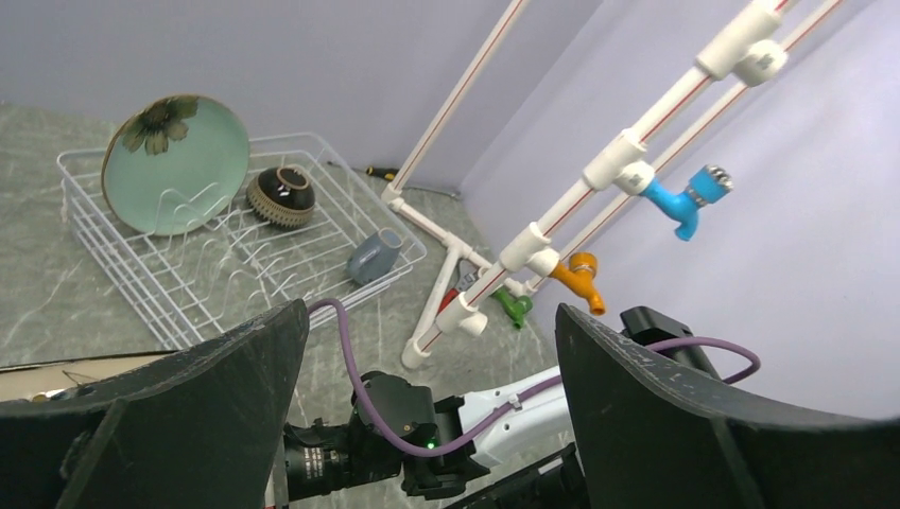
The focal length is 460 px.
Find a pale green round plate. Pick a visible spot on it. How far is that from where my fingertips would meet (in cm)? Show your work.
Where the fingertips would meet: pixel (429, 311), depth: about 14.9 cm
Pale green round plate: pixel (176, 161), depth: about 59.3 cm
Forward = object depth - fingertip depth = 59.3 - 14.9 = 44.4 cm
Right of the fingertips: about -34.9 cm
Down from the fingertips: about -14.2 cm
Distance = sqrt(forward^2 + right^2 + down^2) = sqrt(44.4^2 + (-34.9)^2 + (-14.2)^2) = 58.2 cm
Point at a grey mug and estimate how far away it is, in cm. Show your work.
Pixel: (369, 264)
Edge pixels: (353, 279), (398, 234)
Span in the image = sqrt((398 - 353)^2 + (279 - 234)^2) = 64 px
Physical span: about 10.3 cm
Distance = focal length * physical span / span in the image = 460 * 10.3 / 64 = 74.0 cm
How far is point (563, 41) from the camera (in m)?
1.01
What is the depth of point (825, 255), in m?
0.70
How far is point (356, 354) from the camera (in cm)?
69.4
